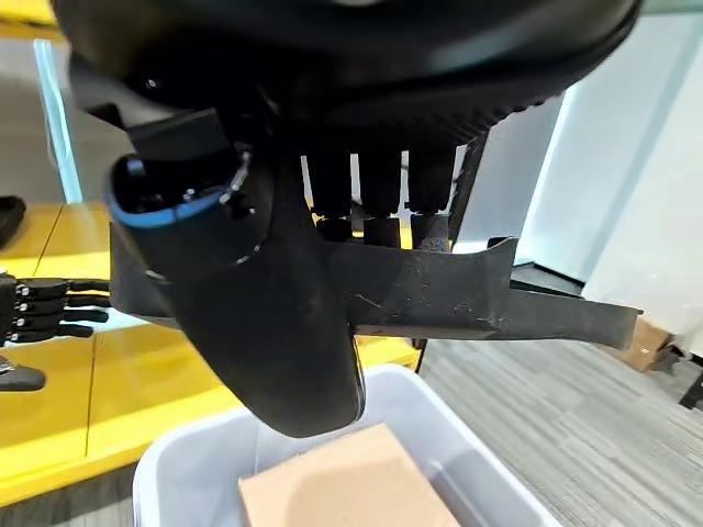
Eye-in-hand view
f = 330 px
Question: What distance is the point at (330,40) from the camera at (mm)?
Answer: around 45 millimeters

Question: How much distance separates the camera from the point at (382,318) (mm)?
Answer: around 79 millimeters

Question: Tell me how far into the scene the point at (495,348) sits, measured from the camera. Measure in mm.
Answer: around 1488 millimeters

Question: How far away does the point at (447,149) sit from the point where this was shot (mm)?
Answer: around 86 millimeters

